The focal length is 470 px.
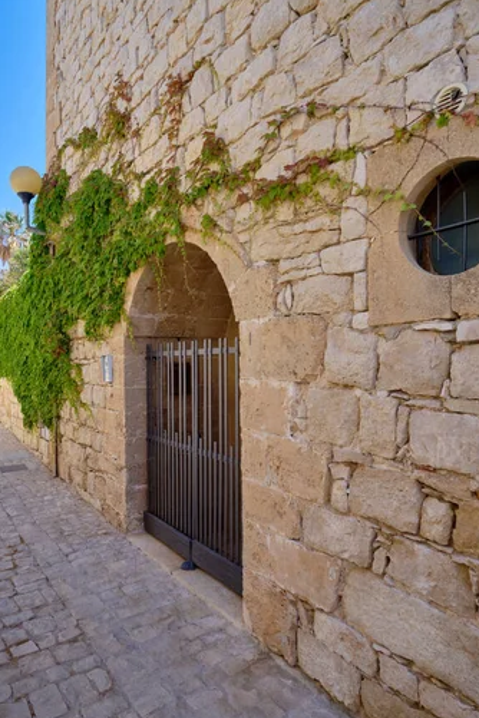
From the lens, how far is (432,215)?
6.57 ft

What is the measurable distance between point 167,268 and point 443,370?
268 centimetres

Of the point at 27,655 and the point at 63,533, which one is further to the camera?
the point at 63,533

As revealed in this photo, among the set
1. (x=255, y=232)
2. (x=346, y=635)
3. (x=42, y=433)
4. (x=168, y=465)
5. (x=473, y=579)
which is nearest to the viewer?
(x=473, y=579)

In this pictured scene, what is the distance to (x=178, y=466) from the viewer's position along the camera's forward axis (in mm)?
3914

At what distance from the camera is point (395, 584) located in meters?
2.03

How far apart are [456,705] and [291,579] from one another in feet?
2.92

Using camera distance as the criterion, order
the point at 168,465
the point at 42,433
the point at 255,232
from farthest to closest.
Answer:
the point at 42,433 > the point at 168,465 > the point at 255,232

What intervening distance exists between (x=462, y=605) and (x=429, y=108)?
1.90m

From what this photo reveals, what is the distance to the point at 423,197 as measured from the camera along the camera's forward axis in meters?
1.97

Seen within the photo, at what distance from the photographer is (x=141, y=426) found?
4.37m

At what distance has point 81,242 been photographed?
16.2 feet

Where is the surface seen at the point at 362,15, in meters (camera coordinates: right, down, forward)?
(0.54, -1.53, 2.07)

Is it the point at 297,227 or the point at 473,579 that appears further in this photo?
the point at 297,227

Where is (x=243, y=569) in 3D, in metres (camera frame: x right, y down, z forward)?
(0.02, 1.29, 2.93)

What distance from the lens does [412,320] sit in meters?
1.93

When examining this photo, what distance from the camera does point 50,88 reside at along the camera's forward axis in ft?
19.7

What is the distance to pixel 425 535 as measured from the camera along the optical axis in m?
1.92

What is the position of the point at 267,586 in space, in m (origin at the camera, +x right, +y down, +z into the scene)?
(0.15, 1.27, 2.69)

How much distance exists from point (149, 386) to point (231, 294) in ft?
5.86

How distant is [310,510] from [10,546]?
291 cm

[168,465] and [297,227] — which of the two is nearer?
[297,227]

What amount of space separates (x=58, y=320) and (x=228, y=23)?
3.85 m
